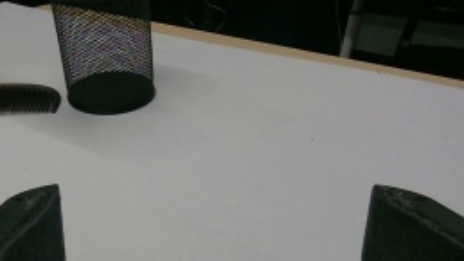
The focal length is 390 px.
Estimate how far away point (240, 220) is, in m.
0.24
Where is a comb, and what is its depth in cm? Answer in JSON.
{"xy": [13, 96], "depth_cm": 36.1}
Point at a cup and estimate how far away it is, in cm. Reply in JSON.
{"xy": [98, 0], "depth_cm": 28.3}
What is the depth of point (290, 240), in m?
0.22
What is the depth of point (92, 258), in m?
0.21
